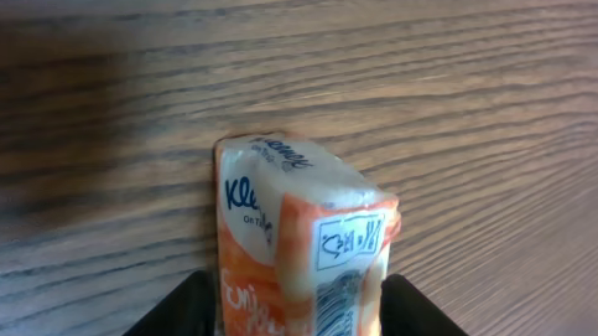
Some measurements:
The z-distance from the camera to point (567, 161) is 26.1 centimeters.
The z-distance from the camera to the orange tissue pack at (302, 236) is 8.0 centimeters.
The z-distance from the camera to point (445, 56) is 16.3 centimeters.
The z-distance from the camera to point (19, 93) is 8.8 centimeters.
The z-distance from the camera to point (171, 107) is 10.8 centimeters.
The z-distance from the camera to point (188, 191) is 11.8 centimeters.
